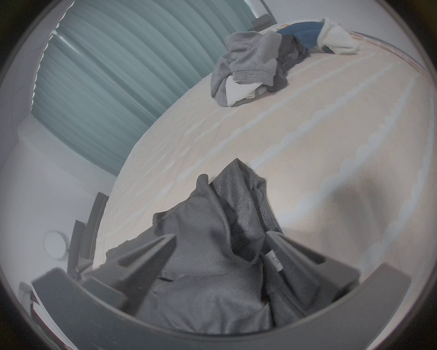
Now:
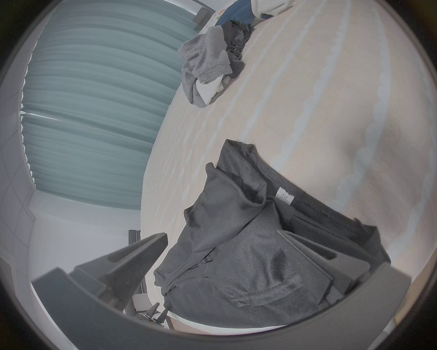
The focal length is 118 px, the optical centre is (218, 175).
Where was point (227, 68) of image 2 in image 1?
[270, 79]
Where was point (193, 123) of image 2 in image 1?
[205, 118]
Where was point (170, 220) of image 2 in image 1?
[138, 209]
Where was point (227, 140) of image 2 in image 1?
[236, 160]
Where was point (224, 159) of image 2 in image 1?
[223, 180]
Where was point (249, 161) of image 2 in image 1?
[253, 198]
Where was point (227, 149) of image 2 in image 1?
[233, 171]
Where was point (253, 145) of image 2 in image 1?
[265, 181]
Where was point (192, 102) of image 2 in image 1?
[213, 96]
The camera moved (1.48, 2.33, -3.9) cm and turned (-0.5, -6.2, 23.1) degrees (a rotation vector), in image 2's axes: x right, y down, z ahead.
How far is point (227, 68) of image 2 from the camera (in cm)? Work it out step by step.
Same point in image 1: (270, 79)
Lens distortion: too large to triangulate
Depth by eye ≈ 19.9 cm
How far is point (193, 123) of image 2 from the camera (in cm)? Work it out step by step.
Same point in image 1: (205, 118)
Lens distortion: small
Without the rotation = (205, 118) rotated by (0.5, 6.2, -23.1) degrees = (196, 125)
Shift in x = 196 - 193 = 3 px, too small to triangulate
Depth by eye ≈ 35.5 cm
